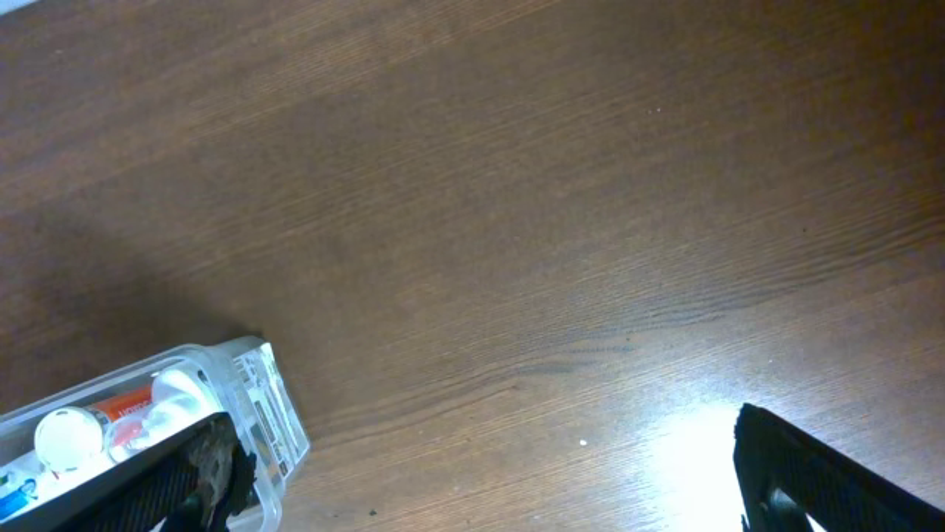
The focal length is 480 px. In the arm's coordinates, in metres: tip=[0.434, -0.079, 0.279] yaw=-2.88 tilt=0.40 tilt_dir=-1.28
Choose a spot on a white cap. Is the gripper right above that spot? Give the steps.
White cap: at (67, 438)
Going straight down, the gripper lands at: (475, 297)
Offset right in the image ≈ -0.213 m
Offset up in the image ≈ -0.062 m
Image right, in the arm's axes = (cos(yaw), sin(yaw)) = (cos(-2.88), sin(-2.88)) = (-0.966, -0.259)
Image up, in the arm's axes = (-sin(yaw), cos(yaw)) = (0.259, -0.966)
Move = offset right · image right + offset up · image up = -0.213 · (-0.966, -0.259) + (-0.062) · (0.259, -0.966) = (0.190, 0.115) m
Target = tip + move = (0.434, -0.079) + (0.190, 0.115) = (0.624, 0.036) m
Distance to move = √(0.190² + 0.115²) = 0.222 m
Lined up (within 0.02 m)? 0.222 ≥ 0.02, so no
